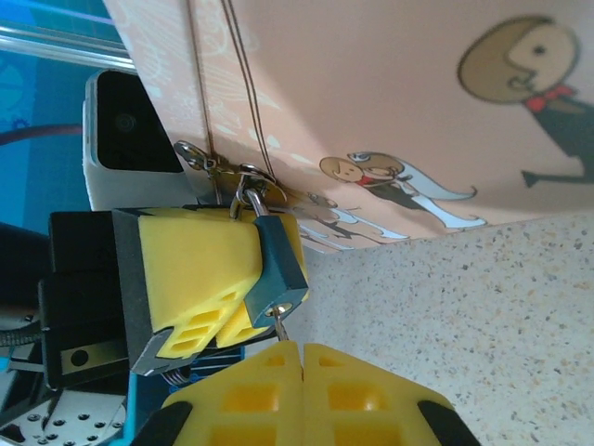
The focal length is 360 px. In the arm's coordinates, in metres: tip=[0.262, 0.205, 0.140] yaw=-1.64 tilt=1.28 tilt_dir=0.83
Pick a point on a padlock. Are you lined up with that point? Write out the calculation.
Padlock: at (279, 265)
Spot straight below the gripper: right of the image
Error right in the image ≈ 0.000 m
Error up in the image ≈ 0.024 m
Image right, in the arm's axes = (cos(yaw), sin(yaw)) = (cos(-1.64), sin(-1.64)) = (-0.069, -0.998)
Image up, in the arm's axes = (-sin(yaw), cos(yaw)) = (0.998, -0.069)
Move = error right × image right + error up × image up = 0.000 × (-0.069, -0.998) + 0.024 × (0.998, -0.069) = (0.024, -0.002) m
New position = tip + move = (0.262, 0.205) + (0.024, -0.002) = (0.286, 0.203) m
Length of the move = √(0.024² + (-0.002)²) = 0.024 m
Lined up (within 0.02 m)? 0.024 ≥ 0.02, so no
